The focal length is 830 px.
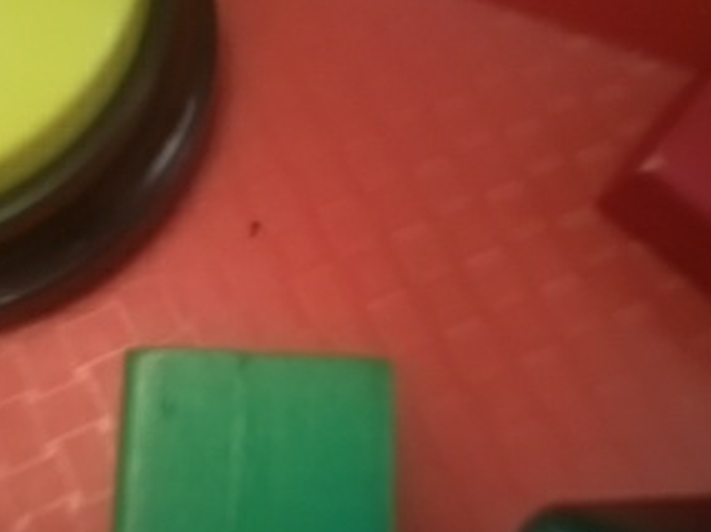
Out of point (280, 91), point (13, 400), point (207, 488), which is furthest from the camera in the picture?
point (280, 91)

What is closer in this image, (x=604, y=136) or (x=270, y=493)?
(x=270, y=493)

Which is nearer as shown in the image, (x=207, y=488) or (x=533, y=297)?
(x=207, y=488)

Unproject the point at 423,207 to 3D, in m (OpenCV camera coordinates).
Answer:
(0.010, -0.009, 0.132)

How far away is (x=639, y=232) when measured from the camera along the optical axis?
0.13 metres

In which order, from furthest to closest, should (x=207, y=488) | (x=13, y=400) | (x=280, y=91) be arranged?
1. (x=280, y=91)
2. (x=13, y=400)
3. (x=207, y=488)

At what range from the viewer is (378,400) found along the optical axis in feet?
0.30

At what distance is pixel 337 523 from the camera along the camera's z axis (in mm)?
87

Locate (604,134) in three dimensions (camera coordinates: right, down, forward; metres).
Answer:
(0.039, -0.021, 0.141)

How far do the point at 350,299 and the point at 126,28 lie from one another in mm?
51

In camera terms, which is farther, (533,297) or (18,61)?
(533,297)

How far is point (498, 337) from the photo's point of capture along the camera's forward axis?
12.8 cm

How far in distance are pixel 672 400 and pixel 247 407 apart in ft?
0.23

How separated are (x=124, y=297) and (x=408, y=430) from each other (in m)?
0.05

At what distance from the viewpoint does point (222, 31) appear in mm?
137

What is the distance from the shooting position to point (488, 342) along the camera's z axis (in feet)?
0.42

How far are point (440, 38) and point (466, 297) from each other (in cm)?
4.4

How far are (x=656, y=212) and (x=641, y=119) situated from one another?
0.069 ft

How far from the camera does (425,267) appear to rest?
129 mm

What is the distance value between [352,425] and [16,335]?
0.185 feet

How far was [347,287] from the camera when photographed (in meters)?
0.13

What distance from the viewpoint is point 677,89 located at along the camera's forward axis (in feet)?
0.48

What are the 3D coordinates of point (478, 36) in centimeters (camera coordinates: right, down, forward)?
(2.0, -3.7, 14.4)
